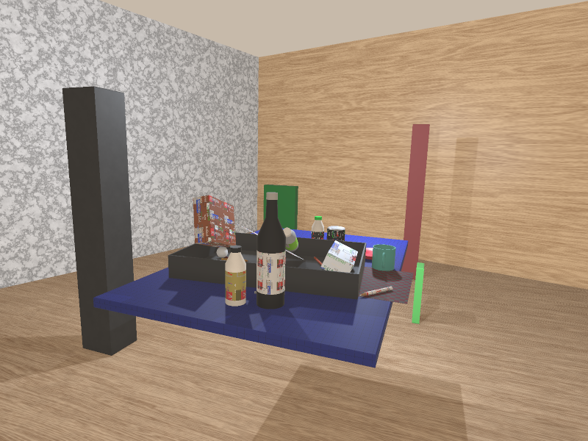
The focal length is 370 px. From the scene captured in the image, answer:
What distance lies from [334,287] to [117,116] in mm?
1584

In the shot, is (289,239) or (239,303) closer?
(239,303)

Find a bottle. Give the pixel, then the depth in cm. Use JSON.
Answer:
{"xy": [235, 278], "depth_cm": 95.8}

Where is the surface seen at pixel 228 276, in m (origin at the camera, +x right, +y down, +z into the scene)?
(-0.170, 0.147, 0.960)

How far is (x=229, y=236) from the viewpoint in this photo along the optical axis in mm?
1392

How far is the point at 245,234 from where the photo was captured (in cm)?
151.9

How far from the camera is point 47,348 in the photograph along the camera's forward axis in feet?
6.959

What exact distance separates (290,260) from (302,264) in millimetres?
63

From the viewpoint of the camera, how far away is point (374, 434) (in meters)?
1.527

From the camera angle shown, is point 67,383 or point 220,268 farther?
point 67,383

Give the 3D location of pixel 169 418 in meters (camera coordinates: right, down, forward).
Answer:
(-0.540, 0.858, 1.589)

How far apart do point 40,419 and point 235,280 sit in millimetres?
1308

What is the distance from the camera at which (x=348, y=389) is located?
5.962ft

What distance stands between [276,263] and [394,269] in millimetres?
570

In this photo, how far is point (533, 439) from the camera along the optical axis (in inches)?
59.90

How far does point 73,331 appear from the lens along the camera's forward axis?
91.98 inches

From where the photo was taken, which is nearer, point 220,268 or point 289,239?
point 220,268

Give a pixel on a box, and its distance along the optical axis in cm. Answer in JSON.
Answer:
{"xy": [213, 222], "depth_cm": 127.5}

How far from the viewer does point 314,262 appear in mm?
1378
